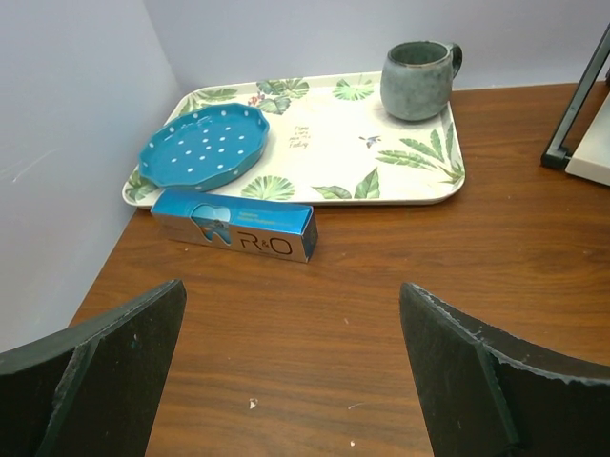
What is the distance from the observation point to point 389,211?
431 millimetres

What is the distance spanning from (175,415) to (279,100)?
0.496 m

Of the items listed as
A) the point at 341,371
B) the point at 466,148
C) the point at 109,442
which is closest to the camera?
the point at 109,442

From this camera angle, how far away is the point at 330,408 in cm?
30.0

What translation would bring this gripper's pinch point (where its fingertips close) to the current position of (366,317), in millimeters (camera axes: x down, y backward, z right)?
(56, -200, 60)

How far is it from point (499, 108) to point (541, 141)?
3.56 inches

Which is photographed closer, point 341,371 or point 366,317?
point 341,371

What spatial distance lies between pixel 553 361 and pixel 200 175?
1.583 ft

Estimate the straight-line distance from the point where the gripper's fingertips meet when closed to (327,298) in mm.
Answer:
225

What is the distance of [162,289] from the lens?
0.130 meters

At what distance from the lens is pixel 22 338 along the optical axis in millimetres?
380

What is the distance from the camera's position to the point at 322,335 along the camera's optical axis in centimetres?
34.3

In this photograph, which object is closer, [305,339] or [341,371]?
[341,371]

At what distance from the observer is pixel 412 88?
479mm

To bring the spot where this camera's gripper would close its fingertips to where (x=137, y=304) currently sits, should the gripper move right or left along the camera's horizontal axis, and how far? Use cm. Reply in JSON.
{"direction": "left", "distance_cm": 4.5}

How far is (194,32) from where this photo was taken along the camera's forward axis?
24.11 inches

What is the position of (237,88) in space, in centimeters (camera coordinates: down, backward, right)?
(-25.8, -66.6, -13.2)

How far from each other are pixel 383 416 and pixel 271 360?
0.107m

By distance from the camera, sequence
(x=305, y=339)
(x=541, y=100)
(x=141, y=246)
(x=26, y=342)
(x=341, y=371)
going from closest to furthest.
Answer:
(x=341, y=371), (x=305, y=339), (x=26, y=342), (x=141, y=246), (x=541, y=100)

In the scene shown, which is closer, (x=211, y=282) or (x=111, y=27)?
(x=211, y=282)

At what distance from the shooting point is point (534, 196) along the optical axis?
16.29 inches

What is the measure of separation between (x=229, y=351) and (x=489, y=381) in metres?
0.302

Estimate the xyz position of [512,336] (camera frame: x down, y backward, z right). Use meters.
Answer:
(0.027, -0.093, 0.051)

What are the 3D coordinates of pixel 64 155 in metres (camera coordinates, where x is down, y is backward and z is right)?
(-0.090, -0.435, -0.292)

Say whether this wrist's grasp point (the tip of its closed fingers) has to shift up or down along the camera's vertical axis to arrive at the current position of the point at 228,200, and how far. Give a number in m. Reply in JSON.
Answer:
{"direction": "up", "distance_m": 0.059}

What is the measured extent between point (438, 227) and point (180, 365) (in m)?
0.298

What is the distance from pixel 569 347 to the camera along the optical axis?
30.2 centimetres
